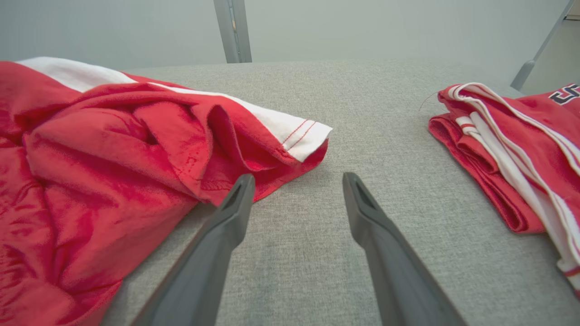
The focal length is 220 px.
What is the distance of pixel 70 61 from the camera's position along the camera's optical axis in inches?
5.88

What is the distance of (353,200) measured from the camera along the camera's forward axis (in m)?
0.09

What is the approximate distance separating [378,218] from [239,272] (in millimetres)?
90

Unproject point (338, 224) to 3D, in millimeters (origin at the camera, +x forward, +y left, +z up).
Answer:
(145, -33, -41)

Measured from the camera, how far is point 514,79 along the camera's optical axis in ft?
2.49

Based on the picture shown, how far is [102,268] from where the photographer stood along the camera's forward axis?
4.28 inches

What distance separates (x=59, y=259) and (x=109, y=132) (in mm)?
65

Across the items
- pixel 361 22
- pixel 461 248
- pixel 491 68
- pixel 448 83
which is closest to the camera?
pixel 461 248

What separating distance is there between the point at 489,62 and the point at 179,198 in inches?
39.66

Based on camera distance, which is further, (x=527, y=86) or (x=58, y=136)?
(x=527, y=86)

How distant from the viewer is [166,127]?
12.7cm

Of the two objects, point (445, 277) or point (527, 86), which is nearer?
point (445, 277)

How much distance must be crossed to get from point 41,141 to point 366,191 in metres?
0.17

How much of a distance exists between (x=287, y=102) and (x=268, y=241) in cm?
16.0

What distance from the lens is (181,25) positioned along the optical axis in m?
0.57

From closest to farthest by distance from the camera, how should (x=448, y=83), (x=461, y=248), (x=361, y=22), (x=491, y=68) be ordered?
(x=461, y=248), (x=448, y=83), (x=361, y=22), (x=491, y=68)

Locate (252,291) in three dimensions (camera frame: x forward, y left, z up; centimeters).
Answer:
(12.1, 2.0, -7.1)

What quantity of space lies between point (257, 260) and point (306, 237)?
33mm

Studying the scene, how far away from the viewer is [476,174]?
0.17 m

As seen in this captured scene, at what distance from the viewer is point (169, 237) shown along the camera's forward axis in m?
0.14

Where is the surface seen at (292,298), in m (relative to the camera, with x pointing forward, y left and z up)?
(0.119, -0.003, -0.073)

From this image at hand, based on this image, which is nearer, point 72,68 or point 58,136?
point 58,136

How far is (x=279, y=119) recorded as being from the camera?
0.14 m
